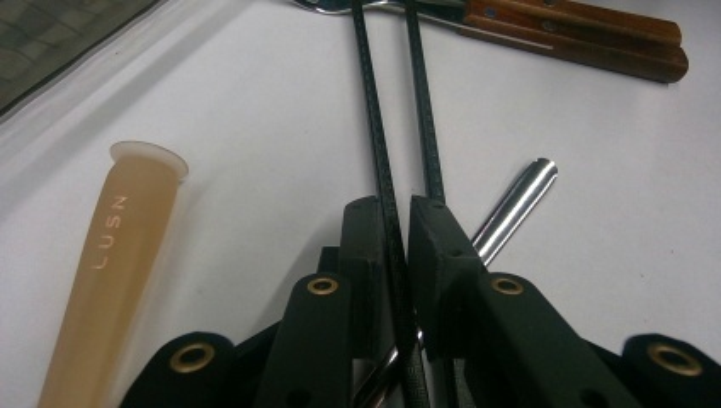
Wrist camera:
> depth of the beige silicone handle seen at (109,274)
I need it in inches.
I'd estimate 3.6 in.
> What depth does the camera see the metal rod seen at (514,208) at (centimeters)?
Roughly 12.5 cm from the viewpoint.
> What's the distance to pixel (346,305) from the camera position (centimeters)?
6.2 cm from the camera.
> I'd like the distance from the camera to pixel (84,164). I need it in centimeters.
12.0 cm from the camera.
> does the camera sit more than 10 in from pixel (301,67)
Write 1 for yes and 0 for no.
0
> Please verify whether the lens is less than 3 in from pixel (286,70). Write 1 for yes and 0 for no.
0
